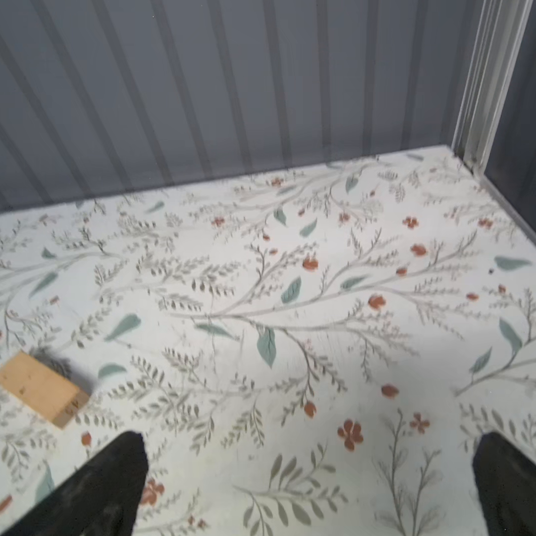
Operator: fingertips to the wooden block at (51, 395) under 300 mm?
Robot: yes
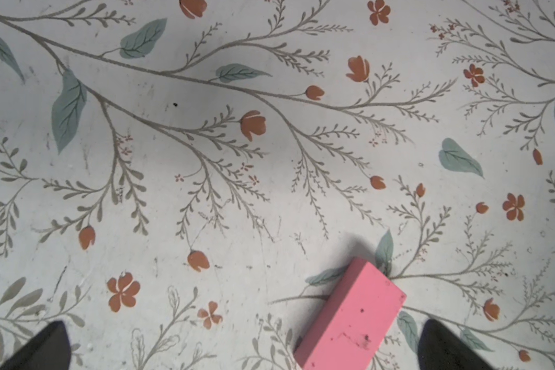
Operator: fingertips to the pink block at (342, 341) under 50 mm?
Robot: no
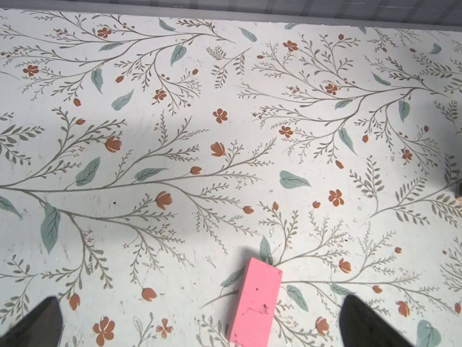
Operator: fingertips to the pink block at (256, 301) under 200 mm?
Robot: yes
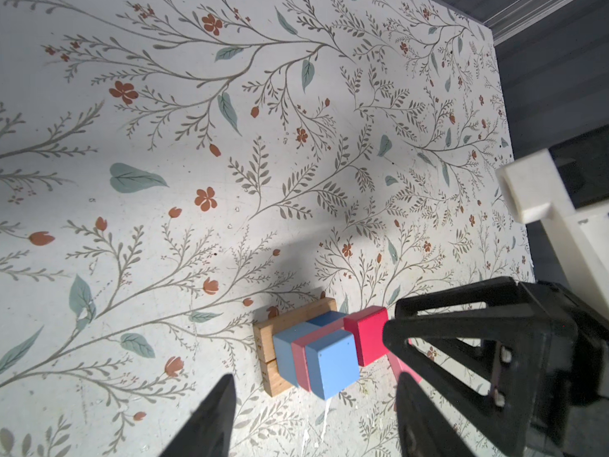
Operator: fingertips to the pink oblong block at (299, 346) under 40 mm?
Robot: no
